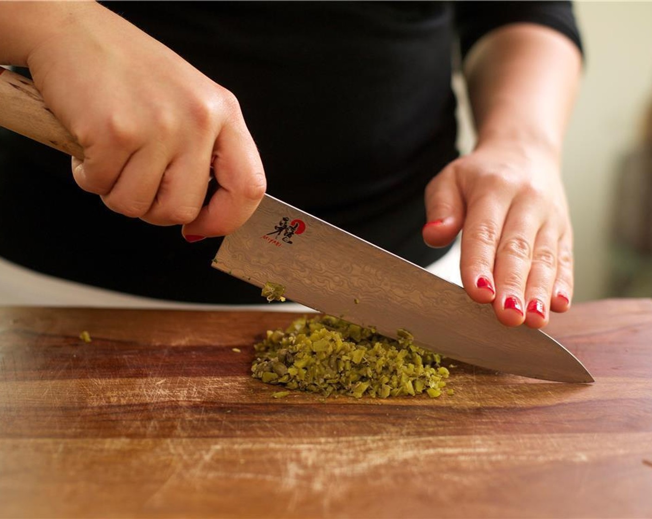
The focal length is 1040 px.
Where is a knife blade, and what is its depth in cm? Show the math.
Location: (384, 294)
Endpoints: (235, 231), (592, 380)
Span in pixels = √((592 − 235)² + (380 − 231)²) = 387 px
Real span ≈ 19.5 cm
Depth = focal length × real span / span in pixels = 1040 × 19.5 / 387 = 52.4 cm
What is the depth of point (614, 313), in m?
0.61
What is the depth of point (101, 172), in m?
0.46
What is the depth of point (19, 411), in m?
0.48
